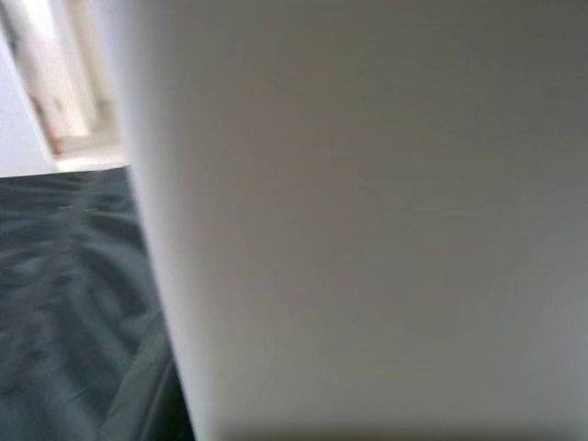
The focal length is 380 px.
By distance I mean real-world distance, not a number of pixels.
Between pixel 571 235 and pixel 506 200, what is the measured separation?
0.013m

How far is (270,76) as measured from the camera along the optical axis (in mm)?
61

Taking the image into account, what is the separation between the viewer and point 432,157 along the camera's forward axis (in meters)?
0.064

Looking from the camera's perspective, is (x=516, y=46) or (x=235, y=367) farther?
(x=235, y=367)

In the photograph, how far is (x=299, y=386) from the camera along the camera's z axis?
3.31 inches

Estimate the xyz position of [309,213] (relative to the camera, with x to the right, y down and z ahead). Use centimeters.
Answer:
(0.2, -0.1, 7.0)

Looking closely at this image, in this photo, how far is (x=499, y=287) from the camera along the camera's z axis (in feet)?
0.236

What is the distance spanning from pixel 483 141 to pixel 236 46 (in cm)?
4.4

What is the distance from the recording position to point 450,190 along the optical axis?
0.066m

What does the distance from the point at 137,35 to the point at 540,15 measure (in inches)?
2.47

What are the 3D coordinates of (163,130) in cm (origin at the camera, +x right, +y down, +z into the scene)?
(-2.4, -1.6, 6.7)

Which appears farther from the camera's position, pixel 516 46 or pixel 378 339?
pixel 378 339

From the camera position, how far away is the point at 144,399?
0.260 ft

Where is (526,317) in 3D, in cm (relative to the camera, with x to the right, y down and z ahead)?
(4.6, 2.0, 7.3)

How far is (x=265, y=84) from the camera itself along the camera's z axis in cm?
6.2

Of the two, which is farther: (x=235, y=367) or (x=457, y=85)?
(x=235, y=367)

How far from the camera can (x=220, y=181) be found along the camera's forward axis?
0.223 feet

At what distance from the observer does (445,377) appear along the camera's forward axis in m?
0.080

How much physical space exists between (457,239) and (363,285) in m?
0.020

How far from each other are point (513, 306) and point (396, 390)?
31mm
